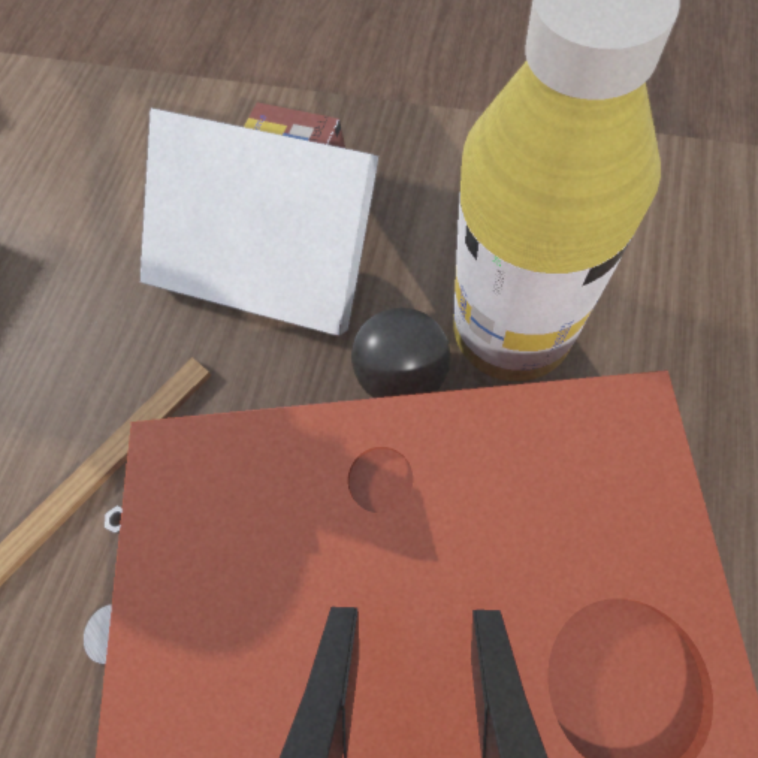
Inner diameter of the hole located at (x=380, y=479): 2.3 cm
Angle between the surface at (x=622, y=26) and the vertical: 90 degrees
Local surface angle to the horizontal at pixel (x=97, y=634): 0 degrees
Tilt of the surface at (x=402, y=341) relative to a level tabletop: 7 degrees
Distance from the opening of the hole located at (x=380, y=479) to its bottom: 0.4 cm
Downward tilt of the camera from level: 70 degrees
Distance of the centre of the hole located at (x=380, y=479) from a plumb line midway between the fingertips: 4.7 cm
